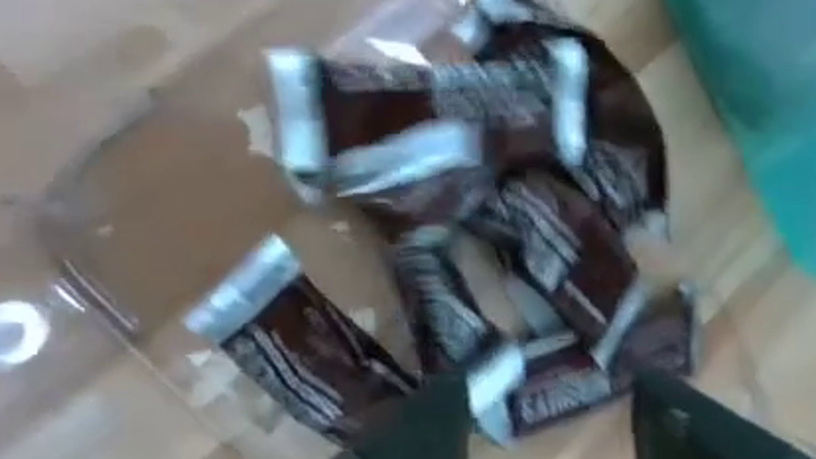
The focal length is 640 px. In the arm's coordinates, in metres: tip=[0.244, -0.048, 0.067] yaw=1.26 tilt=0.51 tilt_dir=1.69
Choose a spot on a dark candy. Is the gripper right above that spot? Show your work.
Dark candy: at (543, 387)
Spot straight below the gripper: (440, 338)
Gap right in the picture ≈ 0.039 m
Gap up in the picture ≈ -0.022 m
Picture right, in the arm's axes = (cos(yaw), sin(yaw)) = (cos(1.26), sin(1.26)) = (0.306, 0.952)
Picture up, in the arm's axes = (-sin(yaw), cos(yaw)) = (-0.952, 0.306)
Move = gap right × picture right + gap up × picture up = 0.039 × (0.306, 0.952) + (-0.022) × (-0.952, 0.306) = (0.033, 0.030) m
Target = tip + move = (0.244, -0.048) + (0.033, 0.030) = (0.277, -0.018) m
Distance to move = √(0.033² + 0.030²) = 0.045 m
Lined up (within 0.02 m)? 0.045 ≥ 0.02, so no
